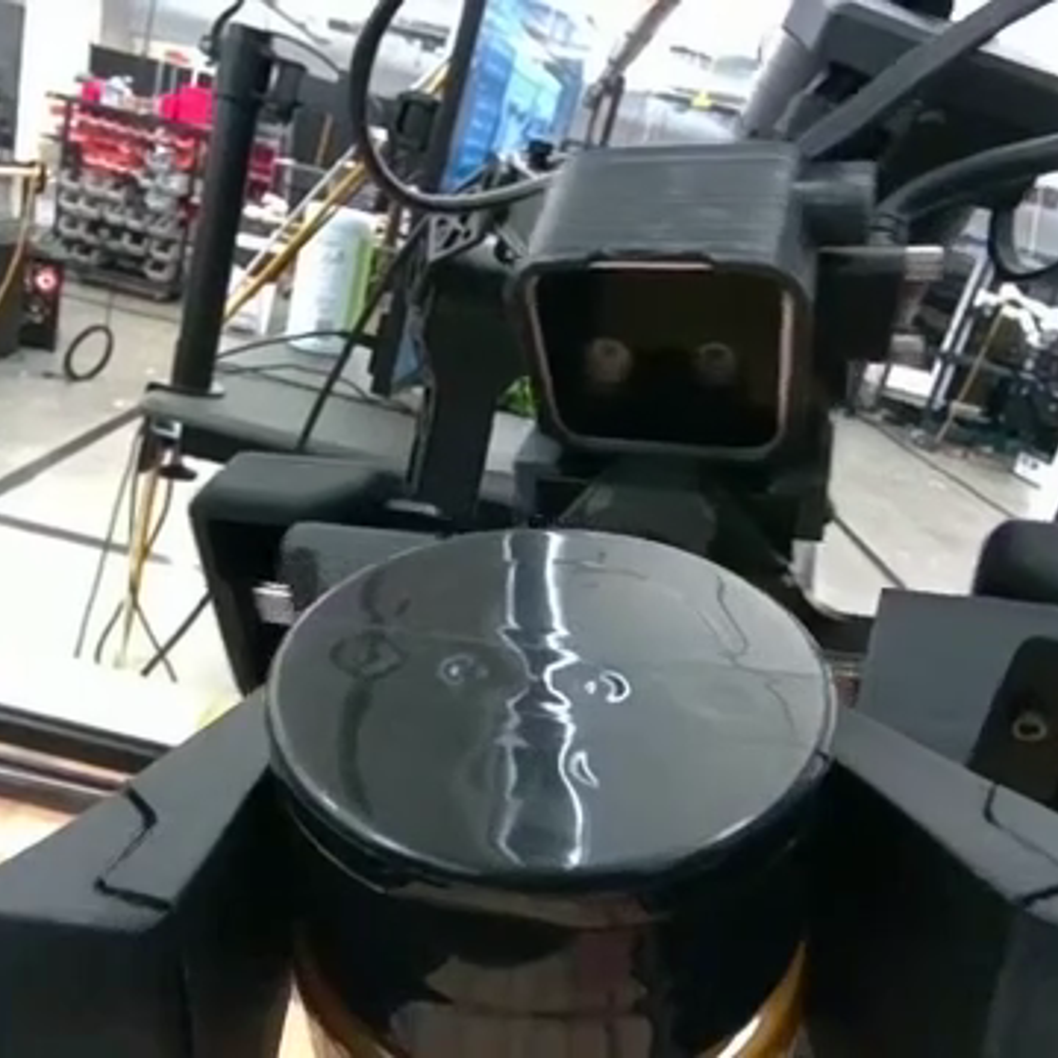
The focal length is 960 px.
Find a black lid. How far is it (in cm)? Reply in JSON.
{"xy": [548, 709], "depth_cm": 7.4}
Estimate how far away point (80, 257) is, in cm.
536.3
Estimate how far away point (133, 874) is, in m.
0.061
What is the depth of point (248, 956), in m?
0.076
